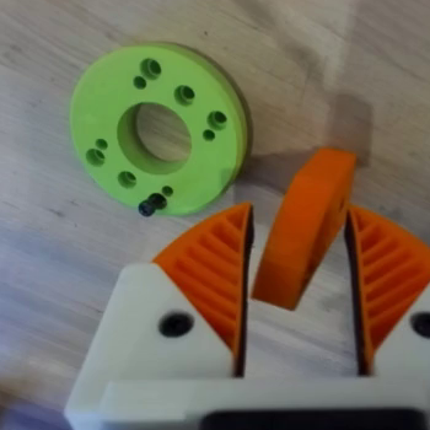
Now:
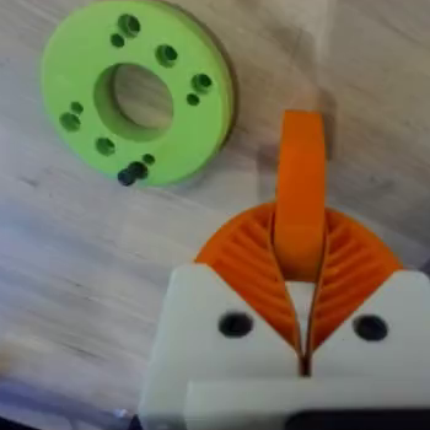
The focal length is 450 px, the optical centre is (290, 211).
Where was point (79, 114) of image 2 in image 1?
[103, 150]
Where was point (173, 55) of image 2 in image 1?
[191, 95]
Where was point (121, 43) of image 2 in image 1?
[143, 85]
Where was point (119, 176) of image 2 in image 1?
[140, 207]
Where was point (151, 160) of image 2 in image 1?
[170, 191]
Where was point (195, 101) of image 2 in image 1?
[211, 136]
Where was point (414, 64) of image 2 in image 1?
[419, 98]
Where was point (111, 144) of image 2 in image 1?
[132, 177]
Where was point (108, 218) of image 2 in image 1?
[129, 246]
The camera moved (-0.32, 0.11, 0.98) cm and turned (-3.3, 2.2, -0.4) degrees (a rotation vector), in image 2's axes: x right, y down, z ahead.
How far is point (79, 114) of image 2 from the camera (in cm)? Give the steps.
In image 1: (103, 150)
Lens distortion: small
Without the rotation = (103, 150) rotated by (3.3, -2.2, 0.4) degrees = (81, 121)
Disparity in y = 121 - 114 = 7 px, too small to triangulate
Depth by eye ≈ 22.3 cm
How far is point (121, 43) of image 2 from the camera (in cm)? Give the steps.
In image 1: (143, 85)
Lens distortion: small
Without the rotation = (143, 85) rotated by (3.3, -2.2, 0.4) degrees = (122, 53)
Disparity in y = 53 - 43 = 10 px
Pixels from centre = 53 - 211 = -158 px
Depth = (focal length × move down - pixels from centre × move ahead) / disparity = (450 × 0.11 - (-158) × 0.98) / 10 = (49.5 - (-154.84)) / 10 = 204.34 / 10 = 20.4 cm
